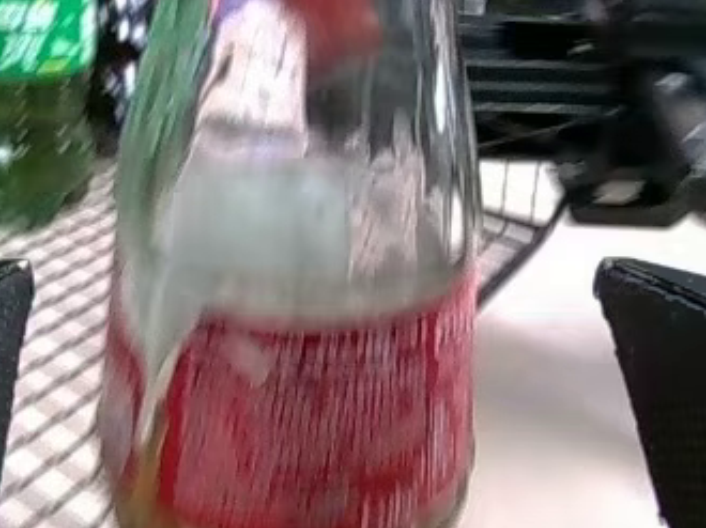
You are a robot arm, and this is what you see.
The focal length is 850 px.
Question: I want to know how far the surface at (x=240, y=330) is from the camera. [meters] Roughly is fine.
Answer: Around 0.09 meters.

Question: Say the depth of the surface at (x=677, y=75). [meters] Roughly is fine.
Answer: Close to 0.18 meters.

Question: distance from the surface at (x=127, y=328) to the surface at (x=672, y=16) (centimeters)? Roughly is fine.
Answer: Straight line: 13 centimeters.

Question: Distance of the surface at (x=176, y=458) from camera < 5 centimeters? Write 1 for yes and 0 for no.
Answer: 0

